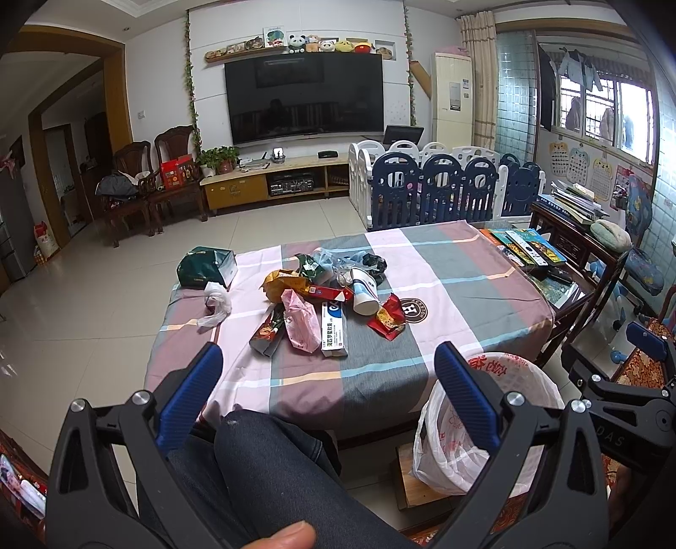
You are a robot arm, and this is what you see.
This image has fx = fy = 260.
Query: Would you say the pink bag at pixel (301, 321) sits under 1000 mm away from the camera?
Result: yes
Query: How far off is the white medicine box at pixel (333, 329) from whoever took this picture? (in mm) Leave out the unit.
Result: 487
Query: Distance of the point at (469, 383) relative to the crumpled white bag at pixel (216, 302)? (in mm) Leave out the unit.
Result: 547
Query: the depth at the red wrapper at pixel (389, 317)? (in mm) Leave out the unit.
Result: 505
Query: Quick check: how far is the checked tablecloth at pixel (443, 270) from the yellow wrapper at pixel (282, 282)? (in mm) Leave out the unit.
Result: 430
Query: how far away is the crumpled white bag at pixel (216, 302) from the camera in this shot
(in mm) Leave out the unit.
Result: 538
